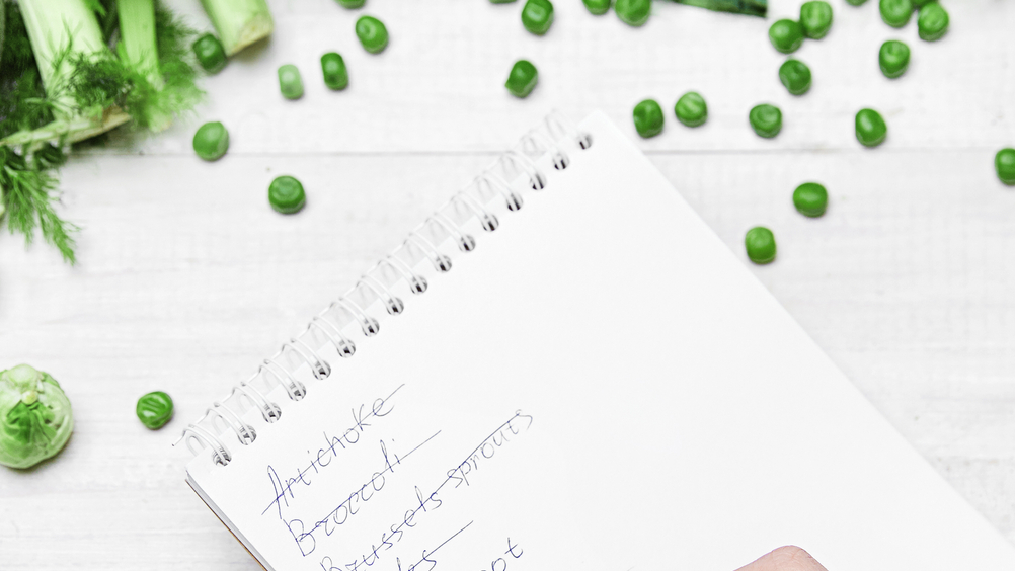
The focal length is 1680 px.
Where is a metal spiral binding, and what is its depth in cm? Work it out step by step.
Pixel: (388, 288)
Edges: (202, 450), (574, 126)
Apparent size = √((574 - 202)² + (450 - 126)²) = 493 px
Physical size ≈ 15.4 cm
Depth = focal length · physical size / apparent size = 1680 · 15.4 / 493 = 52.5 cm
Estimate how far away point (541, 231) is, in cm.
53.0
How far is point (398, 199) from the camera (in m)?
0.57
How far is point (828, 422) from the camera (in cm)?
52.2
